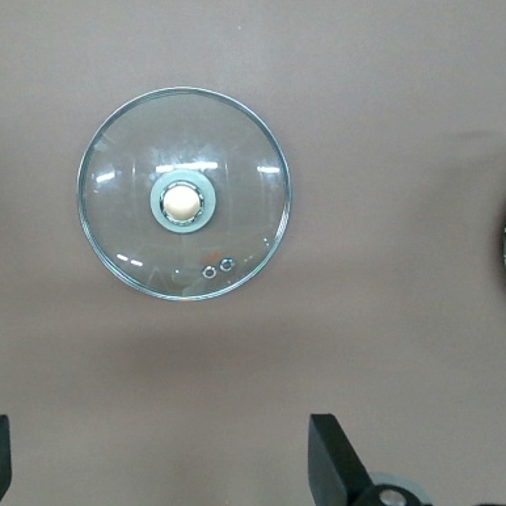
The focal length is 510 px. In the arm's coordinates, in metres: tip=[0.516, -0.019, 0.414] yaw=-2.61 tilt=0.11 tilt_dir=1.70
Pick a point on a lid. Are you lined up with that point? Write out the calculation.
Lid: pixel (185, 194)
Spot straight below the gripper: (198, 225)
Gap right in the image ~ -0.012 m
Gap up in the image ~ 0.035 m
Image right, in the arm's axes = (cos(yaw), sin(yaw)) = (cos(-2.61), sin(-2.61)) = (-0.862, -0.507)
Image up, in the arm's axes = (-sin(yaw), cos(yaw)) = (0.507, -0.862)
Move = gap right * image right + gap up * image up = -0.012 * (-0.862, -0.507) + 0.035 * (0.507, -0.862) = (0.028, -0.024) m
New position = tip + move = (0.516, -0.019) + (0.028, -0.024) = (0.544, -0.043) m
Length of the move = sqrt(0.028**2 + (-0.024)**2) = 0.037 m
Lined up (within 0.02 m)? 0.037 >= 0.02, so no
